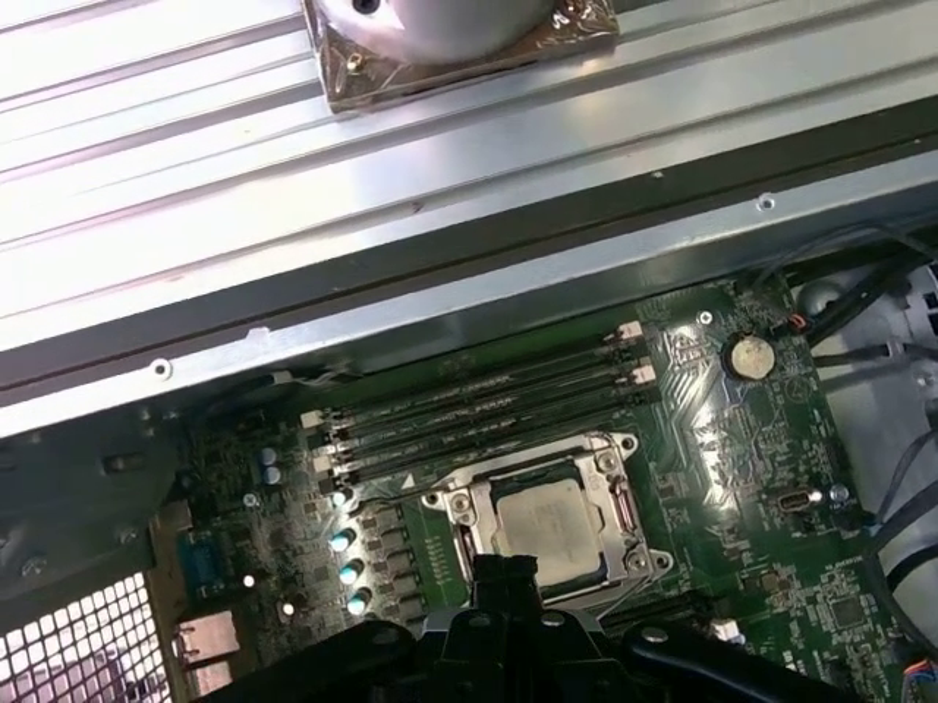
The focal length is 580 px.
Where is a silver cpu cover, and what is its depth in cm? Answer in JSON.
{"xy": [554, 501], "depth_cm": 26.0}
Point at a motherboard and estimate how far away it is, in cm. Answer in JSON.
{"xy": [647, 445], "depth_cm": 27.0}
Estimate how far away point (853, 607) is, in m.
0.26
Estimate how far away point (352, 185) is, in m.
0.31
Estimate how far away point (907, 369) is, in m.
0.28
